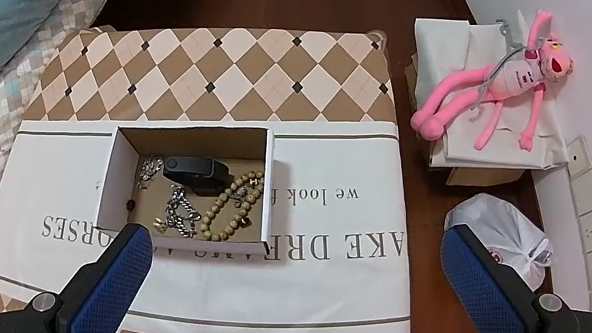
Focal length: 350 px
The black watch at (191, 170) — how long is it?
[a] 7.7 centimetres
[b] 16.9 centimetres
[c] 3.5 centimetres
-> a
between the black watch at (191, 170) and the plastic bag at (503, 230) which is further from camera
[a] the plastic bag
[b] the black watch
-> a
Can you tell me whether the cloth-covered table at (339, 213) or the pink plush toy at (509, 82) is closer to the camera?
[a] the pink plush toy
[b] the cloth-covered table
-> b
I want to know how far the shallow white cardboard box at (112, 178) is from the camera.
[a] 18.9 centimetres
[b] 61.5 centimetres
[c] 111.1 centimetres
[d] 34.1 centimetres
-> d
